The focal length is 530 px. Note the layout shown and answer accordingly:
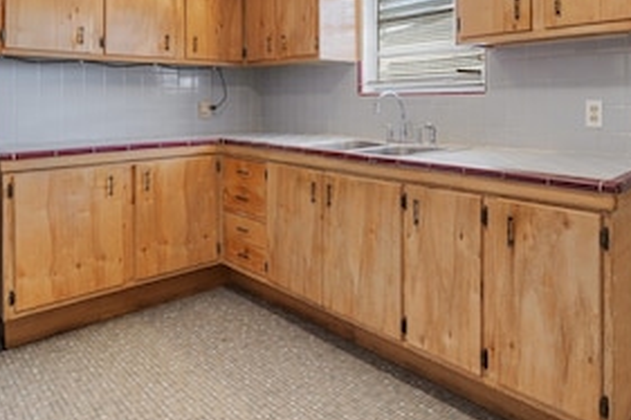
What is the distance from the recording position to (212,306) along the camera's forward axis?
3340 millimetres

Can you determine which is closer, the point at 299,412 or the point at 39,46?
the point at 299,412

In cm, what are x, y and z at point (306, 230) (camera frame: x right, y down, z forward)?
(-1, 7, 272)

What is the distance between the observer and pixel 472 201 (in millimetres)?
1879

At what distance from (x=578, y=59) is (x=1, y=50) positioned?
9.46 ft

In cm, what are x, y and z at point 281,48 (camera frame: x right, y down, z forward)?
(-19, -106, 337)

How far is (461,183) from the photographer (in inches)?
75.1

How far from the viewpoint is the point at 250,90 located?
4162 mm

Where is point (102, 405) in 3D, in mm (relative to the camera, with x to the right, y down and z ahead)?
(-775, 707, 2443)

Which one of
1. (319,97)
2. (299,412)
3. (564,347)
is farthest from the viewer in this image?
(319,97)

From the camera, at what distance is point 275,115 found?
404cm

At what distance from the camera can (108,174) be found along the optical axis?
3040 millimetres

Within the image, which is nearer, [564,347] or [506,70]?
[564,347]

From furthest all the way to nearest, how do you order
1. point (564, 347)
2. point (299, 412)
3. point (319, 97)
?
point (319, 97) > point (299, 412) > point (564, 347)

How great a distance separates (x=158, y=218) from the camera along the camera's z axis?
3.22 m

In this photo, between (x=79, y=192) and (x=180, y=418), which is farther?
(x=79, y=192)

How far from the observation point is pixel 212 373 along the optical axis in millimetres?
2597

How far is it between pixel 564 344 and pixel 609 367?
15 cm

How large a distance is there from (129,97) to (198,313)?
1476mm

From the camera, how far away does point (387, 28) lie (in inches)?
124

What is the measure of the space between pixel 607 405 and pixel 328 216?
4.48ft

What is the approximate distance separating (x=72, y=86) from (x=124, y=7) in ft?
1.92

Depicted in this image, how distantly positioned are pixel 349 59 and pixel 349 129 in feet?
1.46
